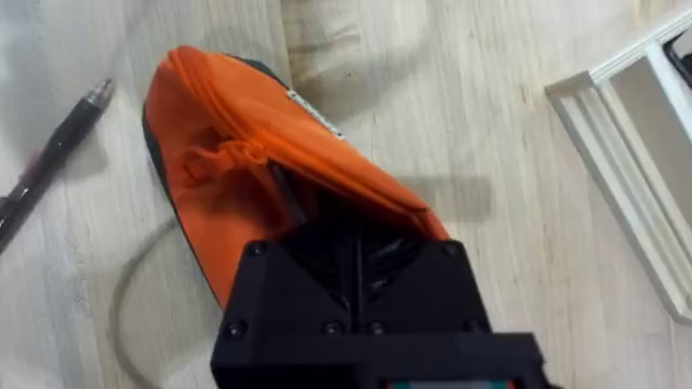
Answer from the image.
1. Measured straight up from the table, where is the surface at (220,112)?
93 mm
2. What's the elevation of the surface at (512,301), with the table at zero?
0 mm
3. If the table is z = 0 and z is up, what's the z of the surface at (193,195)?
52 mm
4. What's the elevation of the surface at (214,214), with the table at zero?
56 mm
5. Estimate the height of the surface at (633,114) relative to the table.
16 mm
